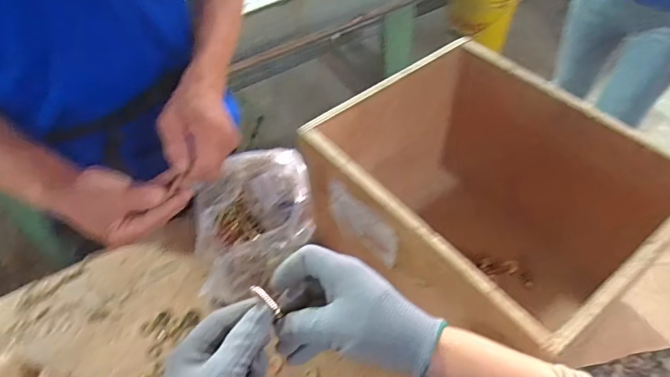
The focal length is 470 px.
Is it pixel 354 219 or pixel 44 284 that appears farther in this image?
pixel 44 284

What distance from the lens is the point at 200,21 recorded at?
632 mm

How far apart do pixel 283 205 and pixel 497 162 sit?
0.314 m

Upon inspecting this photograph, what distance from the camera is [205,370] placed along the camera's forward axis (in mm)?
328

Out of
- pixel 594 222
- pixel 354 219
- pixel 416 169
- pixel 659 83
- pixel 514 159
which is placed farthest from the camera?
pixel 659 83

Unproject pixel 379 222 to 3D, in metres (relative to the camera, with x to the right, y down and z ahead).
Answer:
(0.044, 0.034, 0.469)

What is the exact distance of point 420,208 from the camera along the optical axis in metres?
0.796

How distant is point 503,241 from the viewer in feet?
2.376

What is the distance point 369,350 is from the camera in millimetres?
325

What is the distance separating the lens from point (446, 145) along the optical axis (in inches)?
28.79

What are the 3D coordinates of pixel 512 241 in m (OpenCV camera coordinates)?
(0.270, 0.080, 0.710)

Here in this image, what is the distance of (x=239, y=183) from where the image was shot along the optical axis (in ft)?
2.352

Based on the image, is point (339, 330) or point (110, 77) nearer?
point (339, 330)

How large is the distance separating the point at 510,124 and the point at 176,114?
0.422 metres

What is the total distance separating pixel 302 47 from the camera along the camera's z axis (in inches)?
69.00

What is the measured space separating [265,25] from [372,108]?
1.158m

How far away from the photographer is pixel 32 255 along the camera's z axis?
66.79 inches

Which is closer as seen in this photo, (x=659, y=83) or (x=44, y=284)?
(x=44, y=284)

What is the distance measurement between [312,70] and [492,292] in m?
1.933

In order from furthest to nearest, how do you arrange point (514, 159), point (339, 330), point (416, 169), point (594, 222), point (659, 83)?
point (659, 83), point (416, 169), point (514, 159), point (594, 222), point (339, 330)

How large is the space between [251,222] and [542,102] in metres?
0.435

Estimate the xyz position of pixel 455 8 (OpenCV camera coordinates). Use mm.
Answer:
(602, -902, 2333)

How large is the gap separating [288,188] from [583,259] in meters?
0.416
